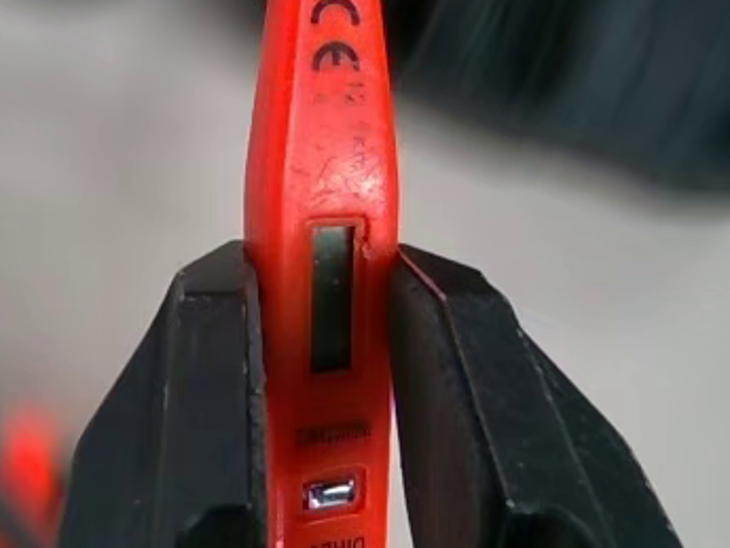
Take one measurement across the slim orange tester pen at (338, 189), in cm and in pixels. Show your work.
Physical size ≈ 1.7 cm
Endpoints: (246, 189), (396, 189)
Apparent size = 396 - 246 = 150 px
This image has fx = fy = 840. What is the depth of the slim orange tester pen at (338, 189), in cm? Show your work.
Depth = focal length * physical size / apparent size = 840 * 1.7 / 150 = 9.5 cm
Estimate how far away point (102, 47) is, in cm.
18.3
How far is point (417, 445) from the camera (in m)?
0.079
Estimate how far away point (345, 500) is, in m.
0.099
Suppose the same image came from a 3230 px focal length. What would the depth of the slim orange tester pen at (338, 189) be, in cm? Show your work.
Depth = focal length * physical size / apparent size = 3230 * 1.7 / 150 = 36.6 cm
